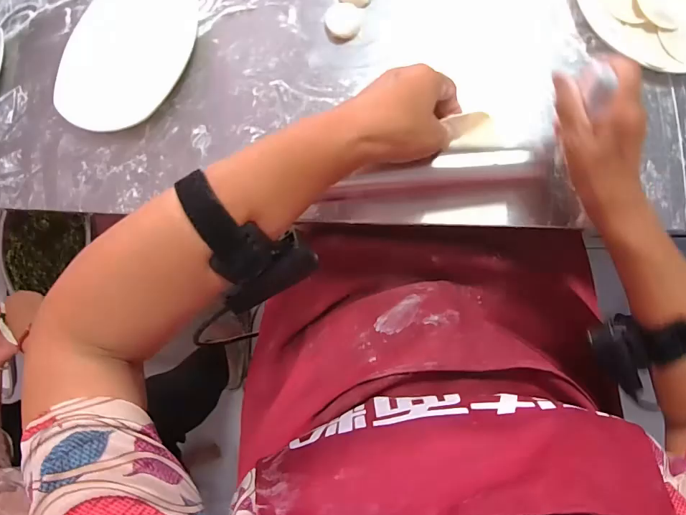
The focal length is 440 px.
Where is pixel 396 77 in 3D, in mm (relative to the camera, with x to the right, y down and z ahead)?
(34, -119, 273)

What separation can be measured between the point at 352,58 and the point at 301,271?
206 millimetres

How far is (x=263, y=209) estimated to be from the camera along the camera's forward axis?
0.807 ft

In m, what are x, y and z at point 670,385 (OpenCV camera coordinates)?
(0.264, 0.115, 0.278)

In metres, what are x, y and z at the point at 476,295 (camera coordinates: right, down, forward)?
(0.137, 0.040, 0.439)

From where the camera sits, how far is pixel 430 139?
11.21 inches

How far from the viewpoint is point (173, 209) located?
0.752 ft

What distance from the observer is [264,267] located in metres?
0.286

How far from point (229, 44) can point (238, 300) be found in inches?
9.99

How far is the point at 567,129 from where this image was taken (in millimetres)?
274

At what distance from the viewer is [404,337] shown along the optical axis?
14.09 inches

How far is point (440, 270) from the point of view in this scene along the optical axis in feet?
1.386

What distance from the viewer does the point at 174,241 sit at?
0.733ft

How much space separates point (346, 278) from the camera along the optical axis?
42.6 cm

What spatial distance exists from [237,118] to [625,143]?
0.327 meters
